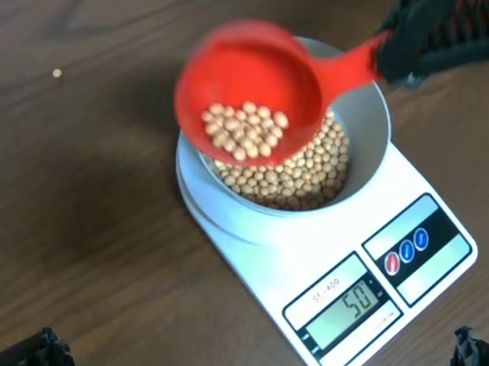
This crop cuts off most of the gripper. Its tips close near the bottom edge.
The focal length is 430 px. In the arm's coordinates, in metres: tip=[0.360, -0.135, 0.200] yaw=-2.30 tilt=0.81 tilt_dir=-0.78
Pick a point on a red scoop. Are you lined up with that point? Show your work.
Red scoop: at (251, 64)
Where the gripper would land if lowered vertically: (244, 365)
Offset right in the image ≈ -0.003 m
Offset up in the image ≈ 0.118 m
Image right, in the arm's axes = (cos(yaw), sin(yaw)) = (cos(-2.30), sin(-2.30)) = (-0.666, -0.746)
Image up, in the arm's axes = (-sin(yaw), cos(yaw)) = (0.746, -0.666)
Move = offset right * image right + offset up * image up = -0.003 * (-0.666, -0.746) + 0.118 * (0.746, -0.666) = (0.090, -0.076) m
New position = tip + move = (0.360, -0.135) + (0.090, -0.076) = (0.450, -0.211) m
Length of the move = sqrt(0.090^2 + (-0.076)^2) = 0.118 m
Lined up (within 0.02 m)? 0.118 >= 0.02, so no
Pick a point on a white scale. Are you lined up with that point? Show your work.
White scale: at (343, 266)
Where the gripper would land if lowered vertically: (244, 365)
Offset right in the image ≈ 0.067 m
Offset up in the image ≈ 0.065 m
Image right, in the arm's axes = (cos(yaw), sin(yaw)) = (cos(-2.30), sin(-2.30)) = (-0.666, -0.746)
Image up, in the arm's axes = (-sin(yaw), cos(yaw)) = (0.746, -0.666)
Move = offset right * image right + offset up * image up = 0.067 * (-0.666, -0.746) + 0.065 * (0.746, -0.666) = (0.004, -0.093) m
New position = tip + move = (0.360, -0.135) + (0.004, -0.093) = (0.364, -0.228) m
Length of the move = sqrt(0.004^2 + (-0.093)^2) = 0.093 m
Lined up (within 0.02 m)? 0.093 >= 0.02, so no
